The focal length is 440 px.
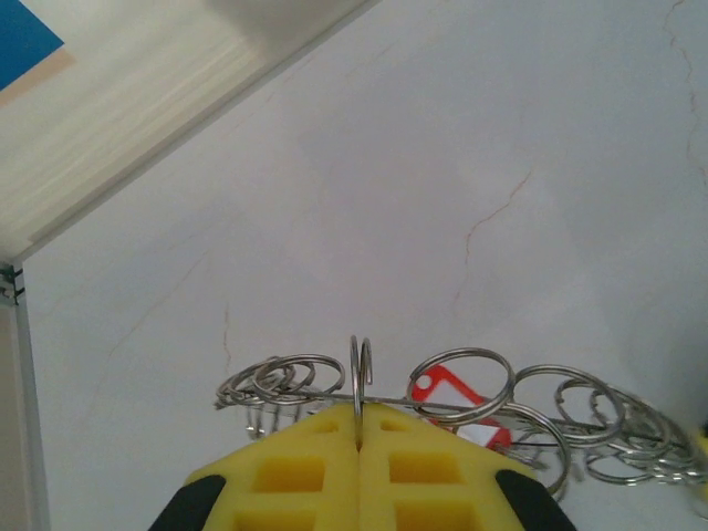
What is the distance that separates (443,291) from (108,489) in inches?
11.98

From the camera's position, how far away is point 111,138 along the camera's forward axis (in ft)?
1.563

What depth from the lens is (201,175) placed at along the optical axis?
17.86 inches

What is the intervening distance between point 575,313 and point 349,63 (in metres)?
0.328

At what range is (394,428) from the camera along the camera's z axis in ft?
0.262

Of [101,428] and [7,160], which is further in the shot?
[7,160]

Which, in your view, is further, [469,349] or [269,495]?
[469,349]

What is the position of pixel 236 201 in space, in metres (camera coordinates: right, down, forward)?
(-0.115, -0.061, 0.421)

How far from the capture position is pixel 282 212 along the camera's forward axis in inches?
15.59

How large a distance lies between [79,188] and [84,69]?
5.64 inches

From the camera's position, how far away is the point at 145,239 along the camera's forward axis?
1.452ft

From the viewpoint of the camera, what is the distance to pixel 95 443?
1.189 ft

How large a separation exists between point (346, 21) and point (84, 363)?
44.5cm

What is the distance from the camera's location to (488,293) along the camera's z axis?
304 millimetres

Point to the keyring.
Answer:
(361,365)

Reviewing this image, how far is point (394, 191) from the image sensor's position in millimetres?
364

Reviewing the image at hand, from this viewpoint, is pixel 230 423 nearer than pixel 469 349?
No

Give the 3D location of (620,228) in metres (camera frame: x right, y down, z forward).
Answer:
(0.180, -0.025, 0.292)
